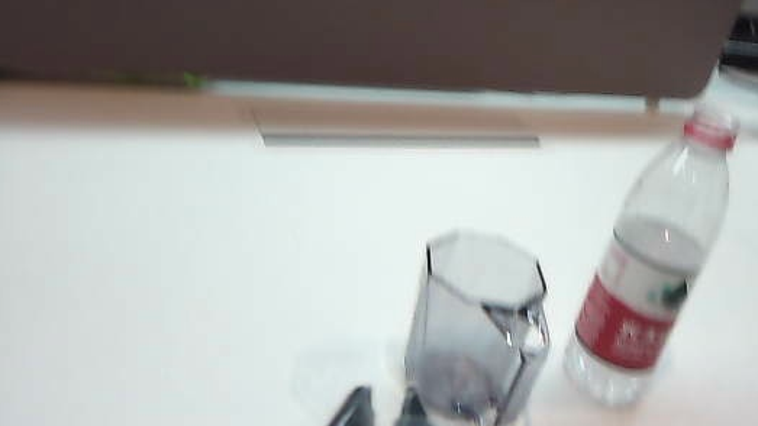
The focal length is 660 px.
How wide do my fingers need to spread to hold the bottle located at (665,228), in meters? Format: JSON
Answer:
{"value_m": 0.056}
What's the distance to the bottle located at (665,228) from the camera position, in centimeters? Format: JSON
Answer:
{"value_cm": 41.9}
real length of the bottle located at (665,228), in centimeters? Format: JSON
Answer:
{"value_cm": 22.2}
